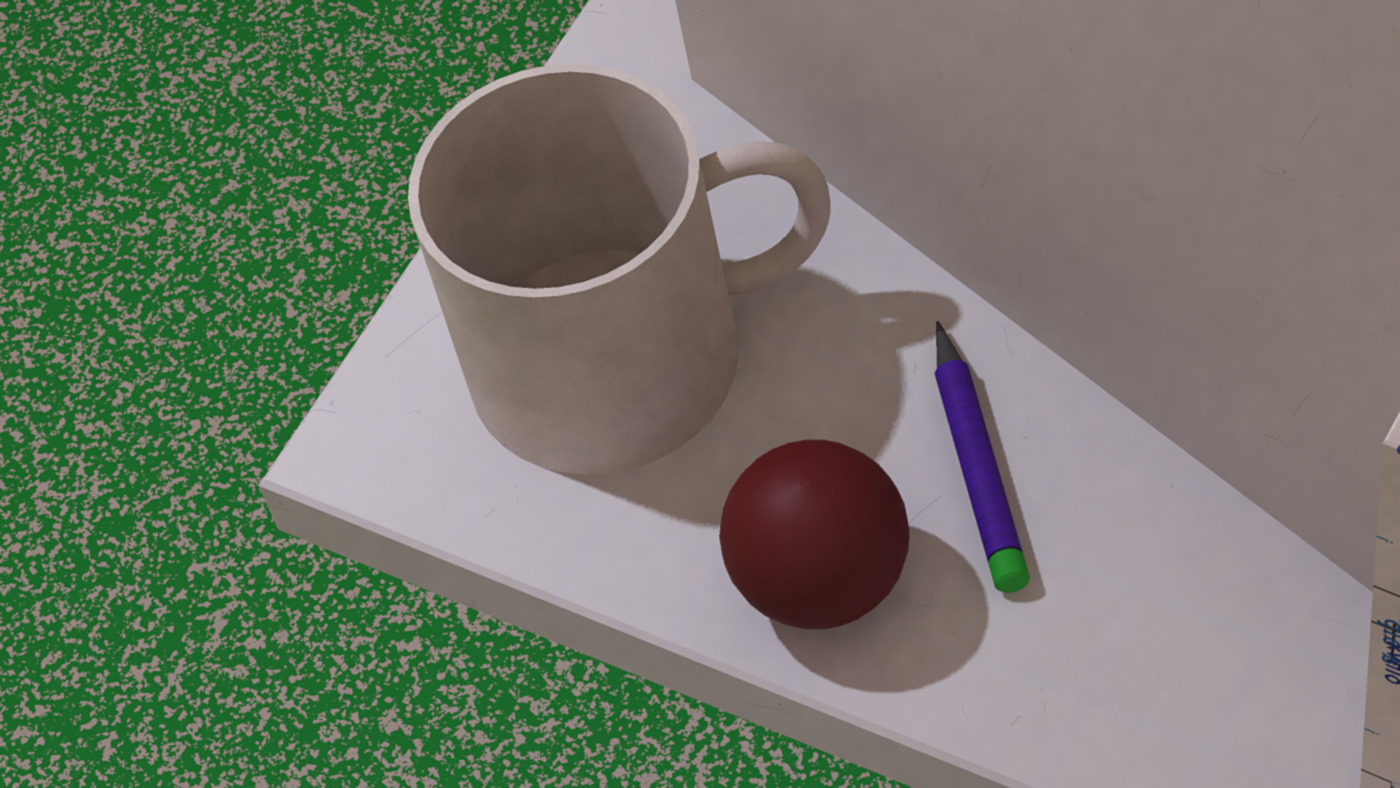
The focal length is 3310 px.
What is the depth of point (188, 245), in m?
1.99
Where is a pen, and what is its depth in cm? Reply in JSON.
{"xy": [979, 468], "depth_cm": 99.2}
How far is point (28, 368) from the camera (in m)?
1.95
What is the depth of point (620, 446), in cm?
101.1
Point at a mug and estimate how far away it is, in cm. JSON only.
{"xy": [579, 215], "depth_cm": 105.0}
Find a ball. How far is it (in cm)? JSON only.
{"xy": [814, 534], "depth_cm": 93.9}
